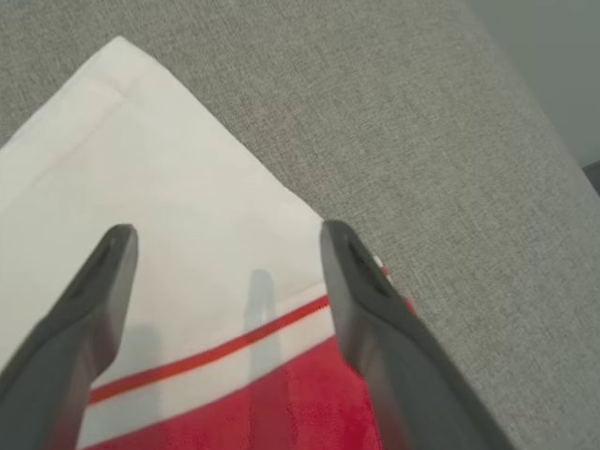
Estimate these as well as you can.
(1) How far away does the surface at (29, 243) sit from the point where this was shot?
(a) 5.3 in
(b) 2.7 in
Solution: a
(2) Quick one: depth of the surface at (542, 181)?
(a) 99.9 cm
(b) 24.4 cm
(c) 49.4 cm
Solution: b
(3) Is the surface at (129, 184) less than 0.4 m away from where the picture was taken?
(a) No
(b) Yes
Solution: b
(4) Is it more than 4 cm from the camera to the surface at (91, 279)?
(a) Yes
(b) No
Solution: a
